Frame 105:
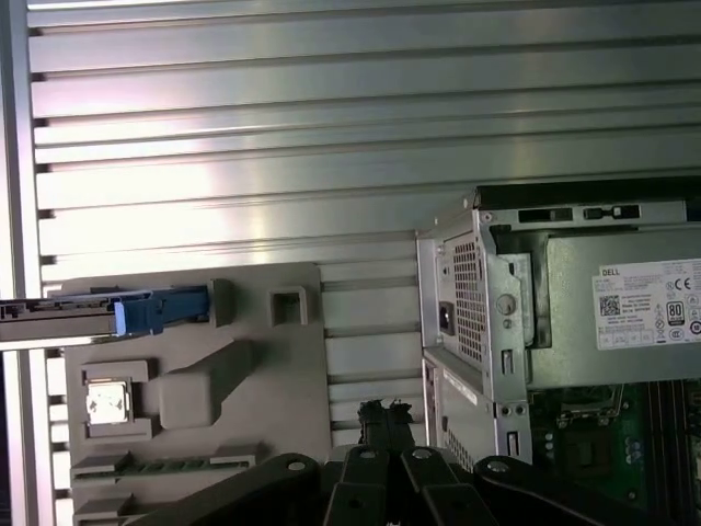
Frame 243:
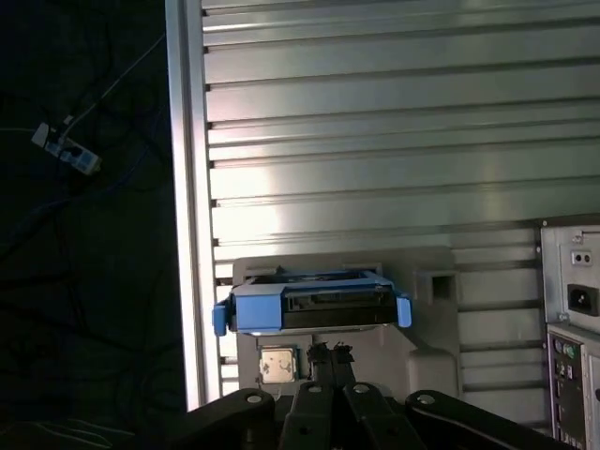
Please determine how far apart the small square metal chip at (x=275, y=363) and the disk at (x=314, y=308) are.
159 millimeters
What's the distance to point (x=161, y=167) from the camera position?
1192 millimeters
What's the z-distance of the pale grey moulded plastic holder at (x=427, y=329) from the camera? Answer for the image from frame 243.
361 millimeters
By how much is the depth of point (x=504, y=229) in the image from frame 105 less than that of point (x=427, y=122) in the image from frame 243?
162 millimeters
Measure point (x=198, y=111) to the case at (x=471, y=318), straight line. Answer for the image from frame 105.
284 millimeters
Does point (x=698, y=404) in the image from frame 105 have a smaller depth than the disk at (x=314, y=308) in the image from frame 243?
Nope
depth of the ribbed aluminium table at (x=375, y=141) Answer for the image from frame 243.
370 millimeters
